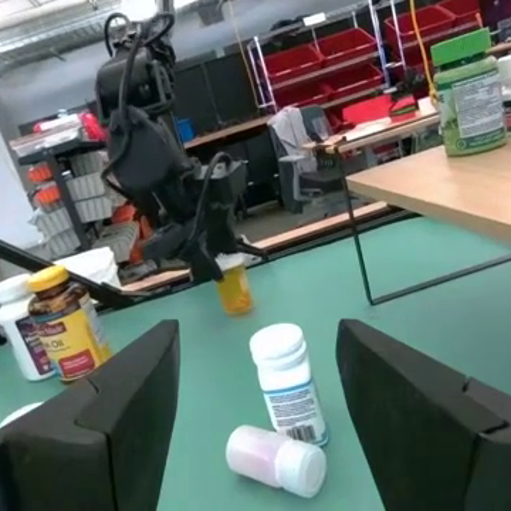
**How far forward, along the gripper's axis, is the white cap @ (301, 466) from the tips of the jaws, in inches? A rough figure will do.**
5 inches.

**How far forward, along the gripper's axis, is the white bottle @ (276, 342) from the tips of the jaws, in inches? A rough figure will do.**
7 inches.

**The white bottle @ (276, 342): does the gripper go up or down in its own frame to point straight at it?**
Down.

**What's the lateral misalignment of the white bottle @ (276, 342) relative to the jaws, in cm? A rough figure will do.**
Right: 3 centimetres.

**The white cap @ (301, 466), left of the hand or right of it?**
Right.

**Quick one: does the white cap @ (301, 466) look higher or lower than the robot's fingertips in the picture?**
Lower.

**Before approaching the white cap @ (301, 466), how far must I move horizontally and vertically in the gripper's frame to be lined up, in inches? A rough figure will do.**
Right: 2 inches; down: 7 inches.

